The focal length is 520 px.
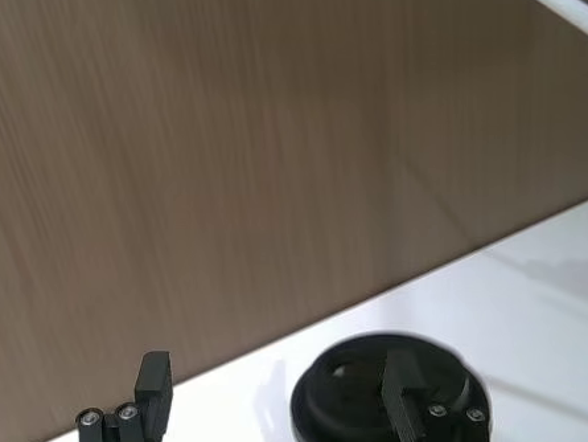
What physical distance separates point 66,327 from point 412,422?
0.935ft

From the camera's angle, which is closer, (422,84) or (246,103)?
(246,103)

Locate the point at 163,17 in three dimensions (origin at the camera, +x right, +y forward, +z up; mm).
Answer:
(-83, 331, 127)

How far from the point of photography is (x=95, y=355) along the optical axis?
0.373 m

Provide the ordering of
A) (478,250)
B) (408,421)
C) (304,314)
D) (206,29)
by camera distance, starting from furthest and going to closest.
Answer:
(478,250) → (304,314) → (206,29) → (408,421)

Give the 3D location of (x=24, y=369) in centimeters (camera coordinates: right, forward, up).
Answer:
(-19.1, 34.8, -10.5)

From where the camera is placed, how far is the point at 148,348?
0.393m

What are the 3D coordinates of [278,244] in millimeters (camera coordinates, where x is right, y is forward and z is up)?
(-13, 424, -19)

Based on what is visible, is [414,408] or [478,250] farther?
[478,250]

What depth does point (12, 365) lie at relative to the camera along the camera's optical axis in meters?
0.343

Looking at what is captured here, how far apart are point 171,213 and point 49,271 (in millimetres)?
92

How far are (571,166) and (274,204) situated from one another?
14.37 inches

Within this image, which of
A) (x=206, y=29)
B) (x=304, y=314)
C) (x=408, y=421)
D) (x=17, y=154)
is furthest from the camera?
(x=304, y=314)

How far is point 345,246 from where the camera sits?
0.461 m

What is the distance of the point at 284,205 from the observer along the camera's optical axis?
16.39 inches

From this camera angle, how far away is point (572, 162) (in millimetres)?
587

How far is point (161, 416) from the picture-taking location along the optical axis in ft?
0.514

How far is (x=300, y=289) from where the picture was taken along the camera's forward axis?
0.450 m

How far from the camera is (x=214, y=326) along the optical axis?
417 mm

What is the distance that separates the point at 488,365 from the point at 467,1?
0.949 ft

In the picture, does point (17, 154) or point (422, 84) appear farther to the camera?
point (422, 84)

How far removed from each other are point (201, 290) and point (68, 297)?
100 mm

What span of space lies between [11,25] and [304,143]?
0.211 meters
